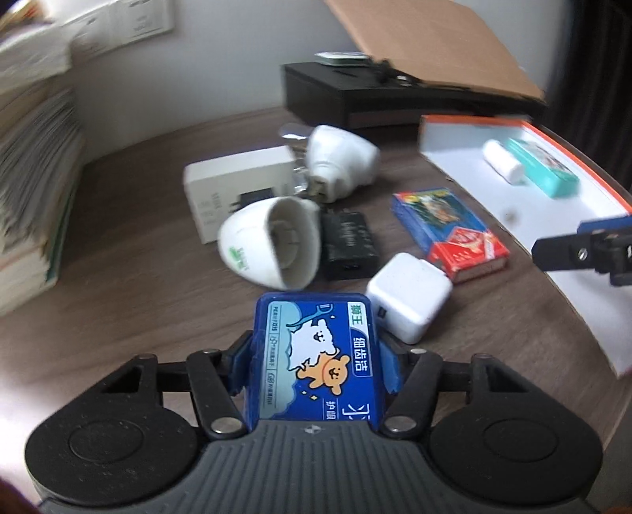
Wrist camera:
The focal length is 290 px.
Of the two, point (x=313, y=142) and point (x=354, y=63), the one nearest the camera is point (x=313, y=142).
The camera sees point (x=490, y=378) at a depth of eight centimetres.
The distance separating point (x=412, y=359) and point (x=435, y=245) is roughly eleven centimetres.
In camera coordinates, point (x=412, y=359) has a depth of ten centimetres.
